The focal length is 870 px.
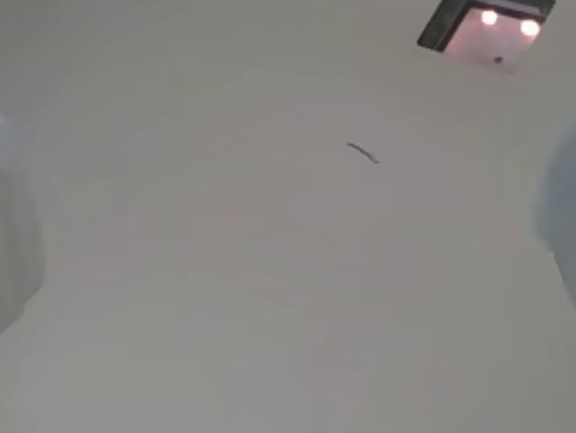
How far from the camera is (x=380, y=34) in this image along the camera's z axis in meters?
0.483

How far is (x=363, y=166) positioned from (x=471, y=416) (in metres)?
0.141

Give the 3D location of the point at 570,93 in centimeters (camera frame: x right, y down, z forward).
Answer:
(14.2, -6.1, 42.3)

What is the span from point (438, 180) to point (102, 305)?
19.6cm

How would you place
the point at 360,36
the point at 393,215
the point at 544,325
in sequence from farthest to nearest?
the point at 360,36 > the point at 393,215 > the point at 544,325

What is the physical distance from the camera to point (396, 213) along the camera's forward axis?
0.436 meters

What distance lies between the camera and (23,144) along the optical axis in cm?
56.0

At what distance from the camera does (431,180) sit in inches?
17.14

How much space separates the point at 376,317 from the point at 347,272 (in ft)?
0.093

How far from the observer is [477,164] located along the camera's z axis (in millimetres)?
429

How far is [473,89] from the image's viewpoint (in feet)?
1.463

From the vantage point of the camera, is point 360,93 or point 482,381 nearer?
point 482,381

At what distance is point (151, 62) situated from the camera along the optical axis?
543 mm

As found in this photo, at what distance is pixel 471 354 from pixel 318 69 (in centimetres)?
18.7

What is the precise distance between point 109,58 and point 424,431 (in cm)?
31.5

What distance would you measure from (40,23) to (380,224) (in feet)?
0.996

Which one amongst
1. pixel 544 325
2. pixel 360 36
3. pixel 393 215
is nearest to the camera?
pixel 544 325

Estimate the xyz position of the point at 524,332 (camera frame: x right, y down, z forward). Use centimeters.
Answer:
(10.7, 5.2, 38.8)

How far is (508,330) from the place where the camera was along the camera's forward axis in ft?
1.283

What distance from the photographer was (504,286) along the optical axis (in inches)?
15.73

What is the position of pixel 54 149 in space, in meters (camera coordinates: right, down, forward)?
(-0.144, -0.042, 0.547)

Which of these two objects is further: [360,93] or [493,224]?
[360,93]
